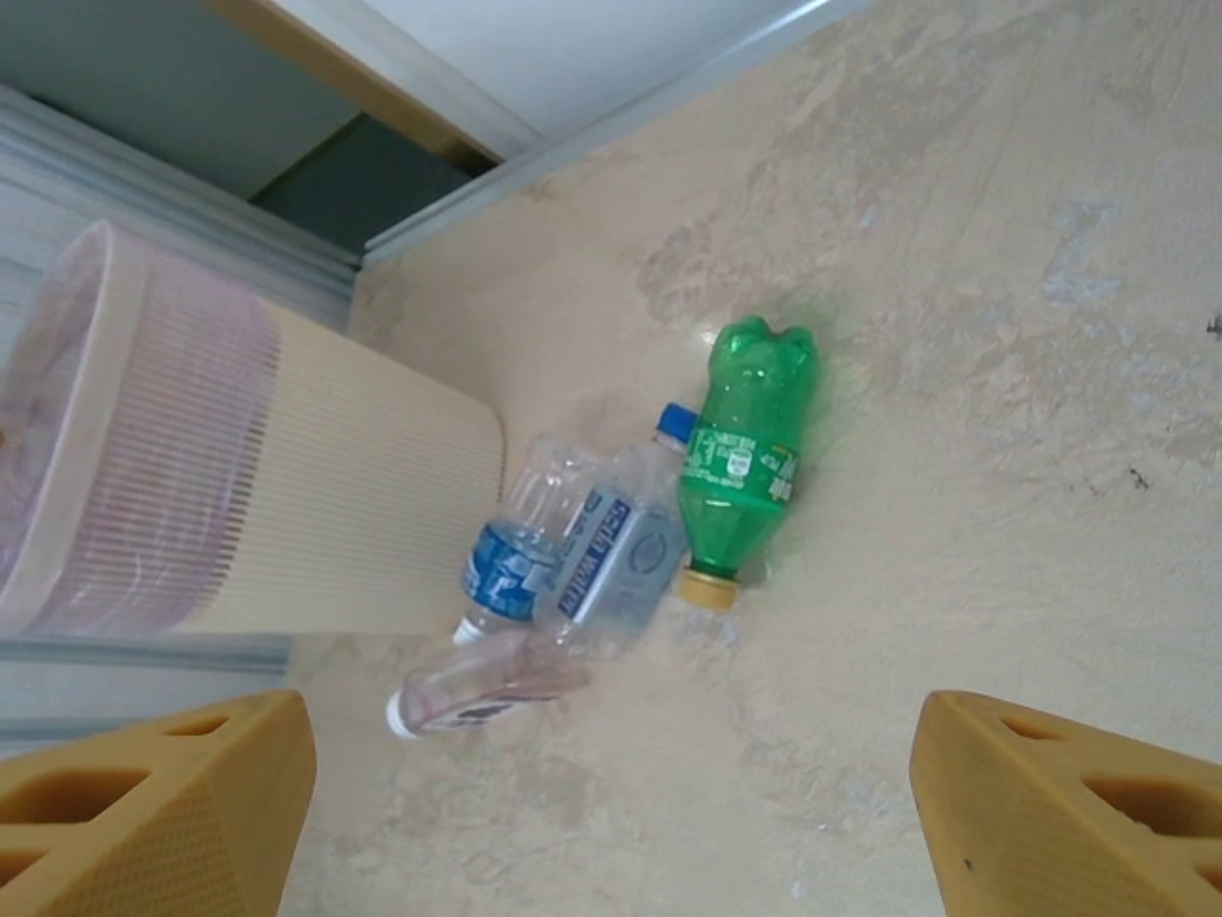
Relative position in the image: is the green bottle right or left of the white cap at x=396, y=725?
A: left B: right
B
Horizontal position check: is the blue label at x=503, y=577 right or left of the yellow cap at x=715, y=593 in the image?
A: right B: left
B
Hey, can you tell me if the green bottle is narrower than 30 millimeters?
A: Yes B: No
B
Image-space vertical direction needed to move the blue label onto the white cap at x=396, y=725: up or down?
A: up B: down
B
Which way does the green bottle have to go in the picture to reach the white cap at x=396, y=725? Up or down?
A: up B: down
B
